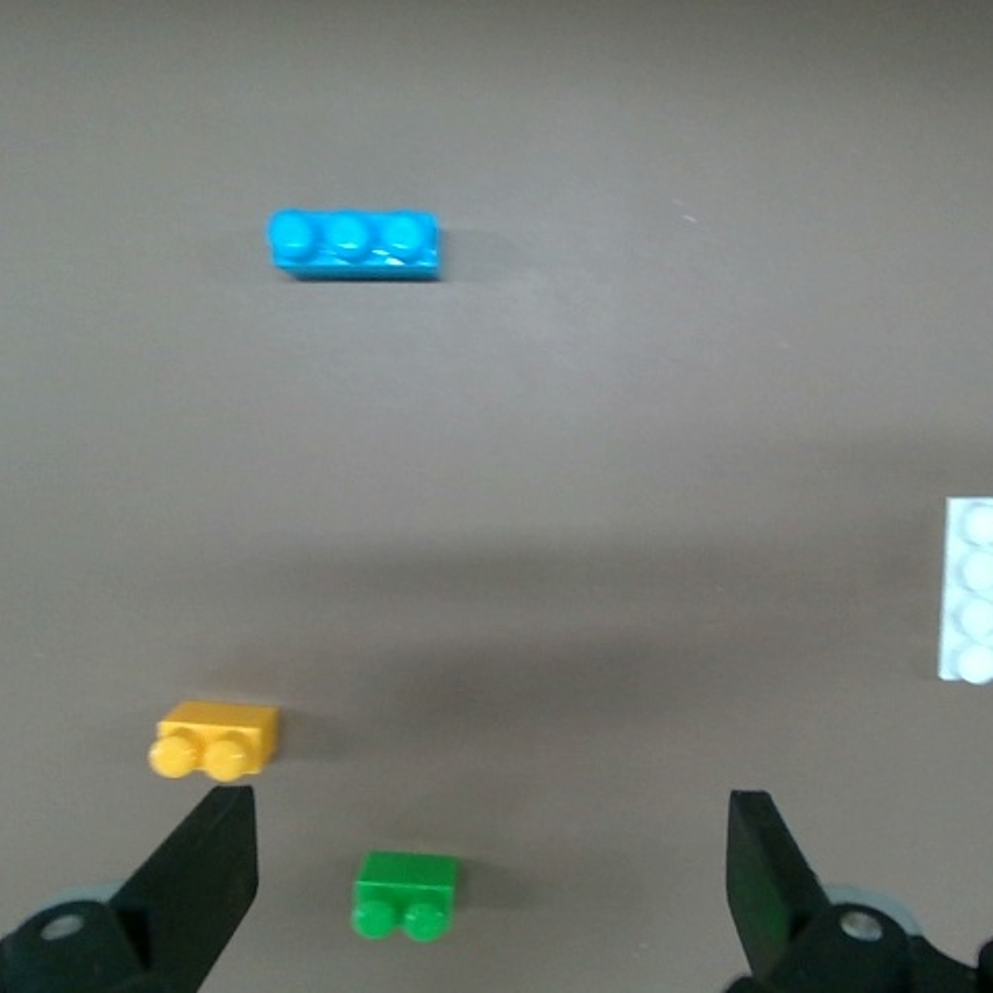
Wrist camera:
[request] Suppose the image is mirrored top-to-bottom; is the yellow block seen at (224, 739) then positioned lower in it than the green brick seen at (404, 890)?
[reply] yes
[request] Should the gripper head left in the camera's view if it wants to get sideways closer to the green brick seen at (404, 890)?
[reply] yes
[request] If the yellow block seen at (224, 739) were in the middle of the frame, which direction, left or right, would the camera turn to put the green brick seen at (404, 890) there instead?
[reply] right
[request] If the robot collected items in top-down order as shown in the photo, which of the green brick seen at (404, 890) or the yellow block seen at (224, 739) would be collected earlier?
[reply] the yellow block
